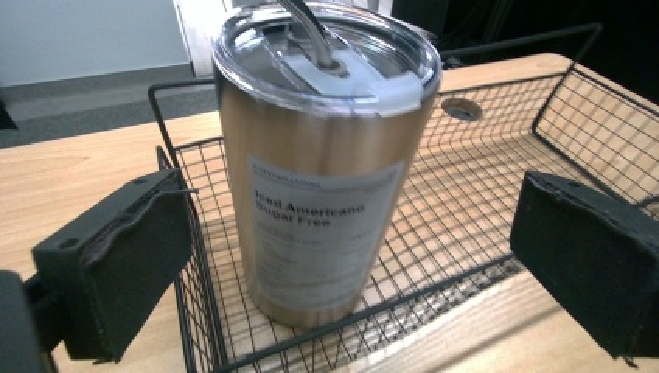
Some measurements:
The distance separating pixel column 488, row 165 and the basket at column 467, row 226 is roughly 89mm.
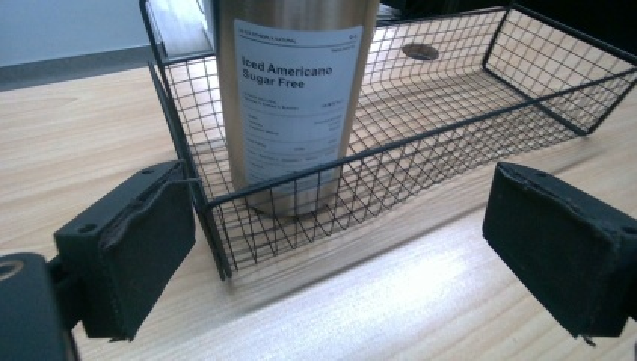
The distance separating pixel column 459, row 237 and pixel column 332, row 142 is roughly 119mm.
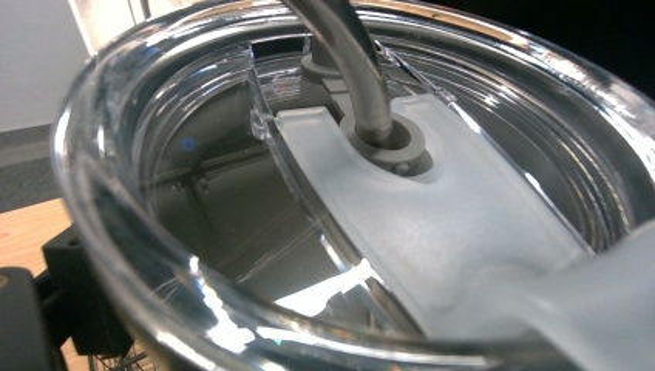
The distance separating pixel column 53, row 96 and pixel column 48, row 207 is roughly 1279mm.
